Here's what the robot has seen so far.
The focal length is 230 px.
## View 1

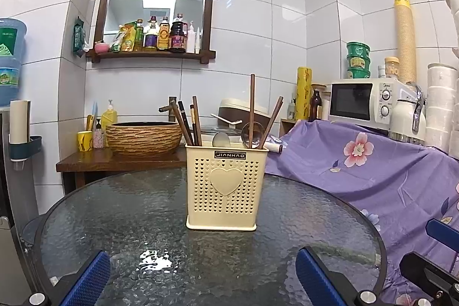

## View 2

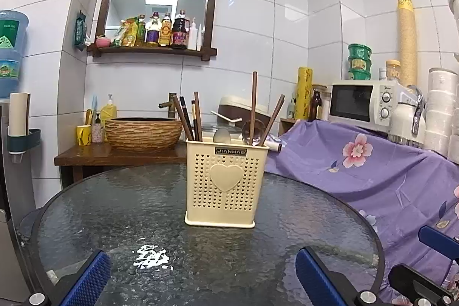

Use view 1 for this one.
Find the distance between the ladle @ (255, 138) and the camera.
I'd estimate 43.9 centimeters.
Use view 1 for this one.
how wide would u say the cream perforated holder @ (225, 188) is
About 13.3 centimeters.
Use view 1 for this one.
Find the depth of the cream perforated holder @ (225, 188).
40.7 centimeters or so.
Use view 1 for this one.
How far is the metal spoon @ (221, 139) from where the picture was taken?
I'd estimate 39.4 centimeters.
